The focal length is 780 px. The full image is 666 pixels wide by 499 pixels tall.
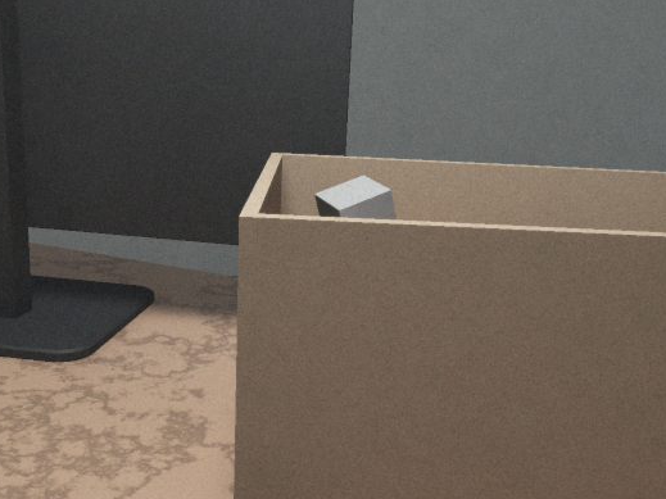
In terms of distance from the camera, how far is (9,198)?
0.625m

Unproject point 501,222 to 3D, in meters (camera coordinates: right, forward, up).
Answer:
(0.117, 0.543, 0.019)

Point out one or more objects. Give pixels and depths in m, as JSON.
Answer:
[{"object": "monitor", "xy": [58, 105], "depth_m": 0.627}]

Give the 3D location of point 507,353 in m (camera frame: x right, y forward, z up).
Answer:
(0.081, 0.361, -0.048)

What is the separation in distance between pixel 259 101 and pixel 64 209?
190mm

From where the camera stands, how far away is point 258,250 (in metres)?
0.348

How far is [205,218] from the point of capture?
0.632 m

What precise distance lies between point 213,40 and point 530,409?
37.4 centimetres

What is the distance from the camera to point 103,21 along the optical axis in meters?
0.604

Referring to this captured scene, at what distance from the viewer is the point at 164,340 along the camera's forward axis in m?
0.648

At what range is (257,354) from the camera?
36.1cm

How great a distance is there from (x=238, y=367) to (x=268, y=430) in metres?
0.035

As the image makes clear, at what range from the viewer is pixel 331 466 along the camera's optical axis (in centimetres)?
37.6

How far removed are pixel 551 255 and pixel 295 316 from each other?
11.8 centimetres

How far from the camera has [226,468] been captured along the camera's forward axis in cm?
46.2
